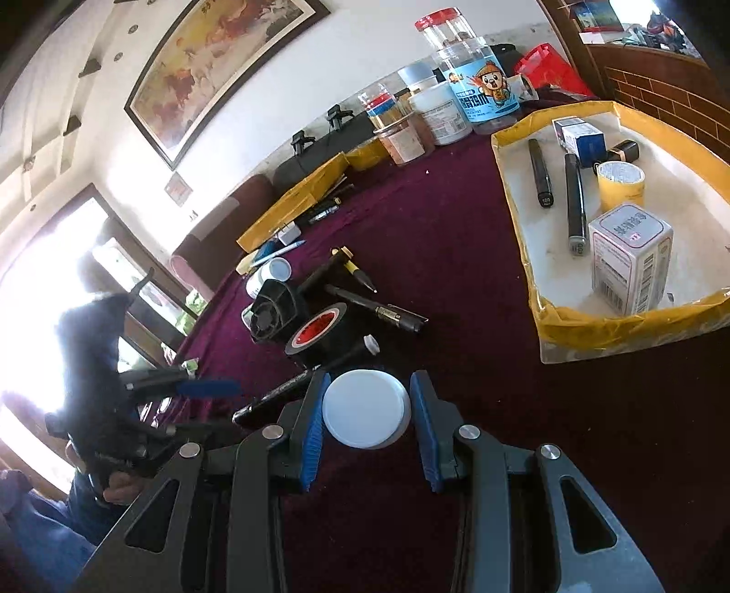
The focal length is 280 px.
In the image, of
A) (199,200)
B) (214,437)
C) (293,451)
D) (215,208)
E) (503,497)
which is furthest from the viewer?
(199,200)

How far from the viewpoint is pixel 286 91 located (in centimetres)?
136.0

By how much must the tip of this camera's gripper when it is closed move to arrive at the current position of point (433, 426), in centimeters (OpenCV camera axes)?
(2.0, 0.1, -4.7)

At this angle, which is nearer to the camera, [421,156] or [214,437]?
[214,437]

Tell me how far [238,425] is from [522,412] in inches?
8.63

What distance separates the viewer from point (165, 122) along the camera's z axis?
1.49 m

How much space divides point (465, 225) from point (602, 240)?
151mm

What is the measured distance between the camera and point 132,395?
0.16m

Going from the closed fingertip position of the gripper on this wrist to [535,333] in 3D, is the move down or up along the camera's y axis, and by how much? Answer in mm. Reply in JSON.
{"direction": "up", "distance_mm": 23}

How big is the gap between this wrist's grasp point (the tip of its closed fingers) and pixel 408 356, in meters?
0.05

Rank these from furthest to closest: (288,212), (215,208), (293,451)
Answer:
(215,208) > (288,212) > (293,451)

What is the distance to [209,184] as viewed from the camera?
1.95 m

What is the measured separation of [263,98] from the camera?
139.7 cm

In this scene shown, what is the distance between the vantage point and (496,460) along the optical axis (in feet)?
0.21

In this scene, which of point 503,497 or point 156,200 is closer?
point 503,497

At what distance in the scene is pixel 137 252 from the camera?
2.42 metres

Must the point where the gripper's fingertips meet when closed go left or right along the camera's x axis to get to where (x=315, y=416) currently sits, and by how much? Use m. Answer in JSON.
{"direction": "left", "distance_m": 0.019}

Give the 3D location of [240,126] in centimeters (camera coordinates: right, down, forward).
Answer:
(-91.2, -131.0, 155.6)

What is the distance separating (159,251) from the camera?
259.6 cm

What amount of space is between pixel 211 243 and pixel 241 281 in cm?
109.3

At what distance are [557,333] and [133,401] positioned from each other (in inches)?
11.30

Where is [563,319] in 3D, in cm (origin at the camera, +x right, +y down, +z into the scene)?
(7.6, 0.4, 9.0)

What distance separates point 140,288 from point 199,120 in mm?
1381

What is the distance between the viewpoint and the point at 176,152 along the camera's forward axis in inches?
67.42

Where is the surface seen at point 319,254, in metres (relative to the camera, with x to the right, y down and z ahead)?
(-0.065, -0.075, 0.379)

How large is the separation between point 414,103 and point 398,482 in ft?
1.71

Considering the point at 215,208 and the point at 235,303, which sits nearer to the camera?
the point at 235,303
